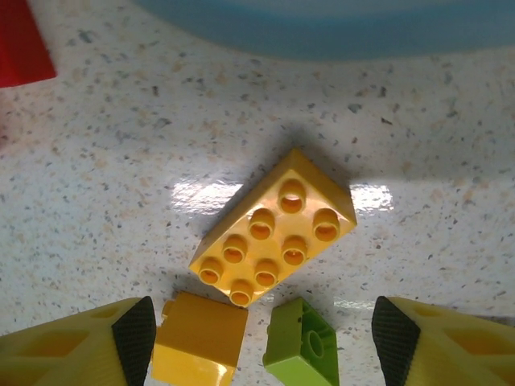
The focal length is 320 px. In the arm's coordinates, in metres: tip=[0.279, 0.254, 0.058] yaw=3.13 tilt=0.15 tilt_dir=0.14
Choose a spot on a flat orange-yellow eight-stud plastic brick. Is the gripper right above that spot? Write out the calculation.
Flat orange-yellow eight-stud plastic brick: at (273, 229)
Going straight down, the gripper lands at: (274, 251)
Offset right in the picture ≈ 0.000 m
Offset up in the picture ≈ 0.011 m
Picture right, in the arm's axes = (cos(yaw), sin(yaw)) = (cos(3.13), sin(3.13)) = (-1.000, 0.012)
Picture up, in the arm's axes = (-sin(yaw), cos(yaw)) = (-0.012, -1.000)
Move = offset right × picture right + offset up × picture up = 0.000 × (-1.000, 0.012) + 0.011 × (-0.012, -1.000) = (0.000, -0.011) m
Target = tip + move = (0.279, 0.254) + (0.000, -0.011) = (0.279, 0.243) m
Length of the move = √(0.000² + (-0.011)²) = 0.011 m
Lined up (within 0.02 m)? 0.011 < 0.02, so yes
